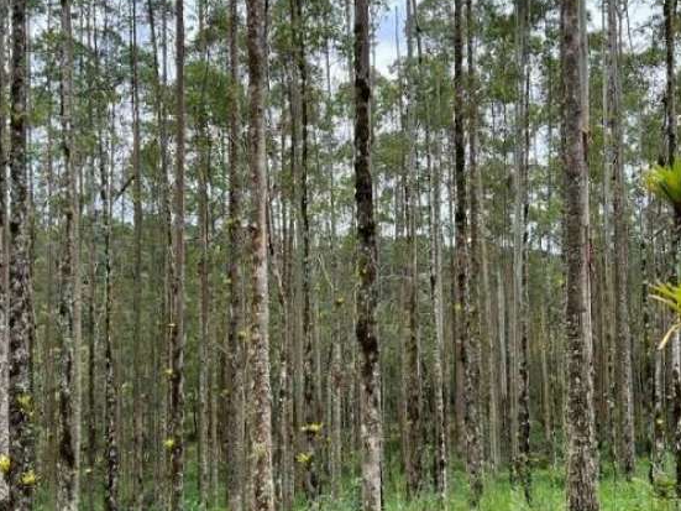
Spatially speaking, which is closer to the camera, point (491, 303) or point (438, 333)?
point (438, 333)

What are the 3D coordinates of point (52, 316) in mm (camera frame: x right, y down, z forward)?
(-7486, 1574, 19801)

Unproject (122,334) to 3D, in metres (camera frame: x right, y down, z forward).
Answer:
(-8.41, 3.06, 29.48)

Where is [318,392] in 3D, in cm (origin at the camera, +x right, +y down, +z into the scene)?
(-59, 364, 2029)

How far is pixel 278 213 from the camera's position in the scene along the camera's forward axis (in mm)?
21369

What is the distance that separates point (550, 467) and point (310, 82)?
11.6 meters

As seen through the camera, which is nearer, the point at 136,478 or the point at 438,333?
the point at 438,333

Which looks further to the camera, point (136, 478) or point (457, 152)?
point (136, 478)

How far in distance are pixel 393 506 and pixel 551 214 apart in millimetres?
14032

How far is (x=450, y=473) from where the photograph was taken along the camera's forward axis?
2265cm

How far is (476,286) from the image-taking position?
19098 millimetres

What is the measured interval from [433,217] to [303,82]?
6412 mm

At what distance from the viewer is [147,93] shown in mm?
20845

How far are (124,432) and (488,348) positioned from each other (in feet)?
52.6

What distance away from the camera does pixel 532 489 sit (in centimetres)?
1419

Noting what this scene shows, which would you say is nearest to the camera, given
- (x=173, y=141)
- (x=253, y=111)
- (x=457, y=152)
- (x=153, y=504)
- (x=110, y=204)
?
(x=253, y=111)

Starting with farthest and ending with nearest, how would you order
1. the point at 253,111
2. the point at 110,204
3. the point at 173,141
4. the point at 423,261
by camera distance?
the point at 423,261, the point at 173,141, the point at 110,204, the point at 253,111

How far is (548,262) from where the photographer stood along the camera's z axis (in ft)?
114

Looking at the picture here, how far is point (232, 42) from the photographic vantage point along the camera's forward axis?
10921 mm

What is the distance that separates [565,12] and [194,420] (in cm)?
3131

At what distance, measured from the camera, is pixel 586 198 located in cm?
739

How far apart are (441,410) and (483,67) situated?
11.8 meters

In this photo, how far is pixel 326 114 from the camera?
2185 cm
